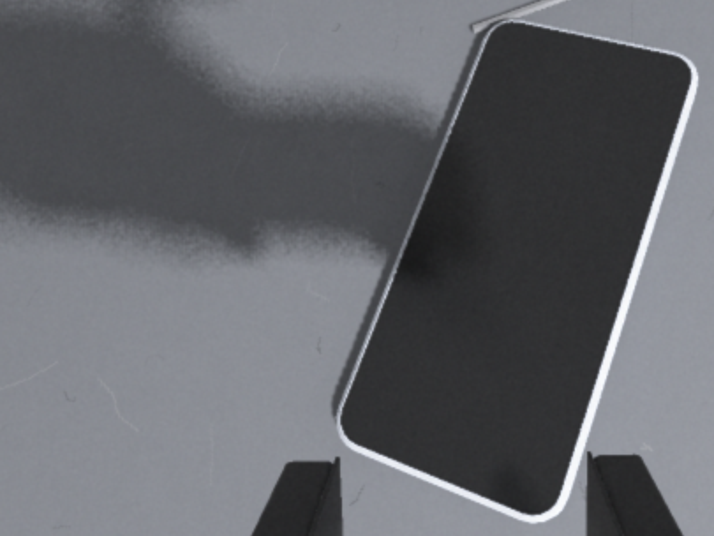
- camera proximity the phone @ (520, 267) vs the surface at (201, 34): the phone @ (520, 267)
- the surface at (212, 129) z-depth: 300 millimetres
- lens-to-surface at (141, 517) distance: 269 millimetres
